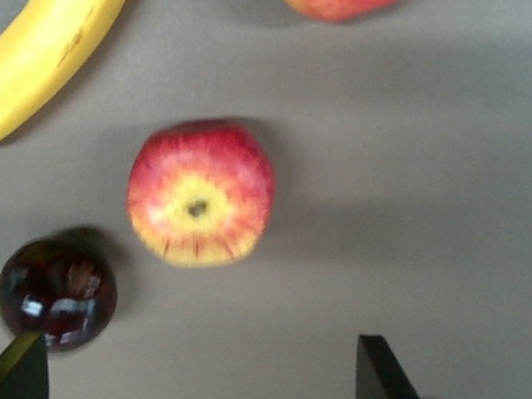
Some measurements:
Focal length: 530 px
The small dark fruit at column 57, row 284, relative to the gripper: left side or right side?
left

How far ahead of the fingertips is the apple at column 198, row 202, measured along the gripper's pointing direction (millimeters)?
70

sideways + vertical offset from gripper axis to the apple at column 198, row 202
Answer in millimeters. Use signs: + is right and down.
[-6, -40]

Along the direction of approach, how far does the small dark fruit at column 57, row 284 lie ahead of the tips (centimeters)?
9.4

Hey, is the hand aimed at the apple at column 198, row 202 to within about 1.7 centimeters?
no

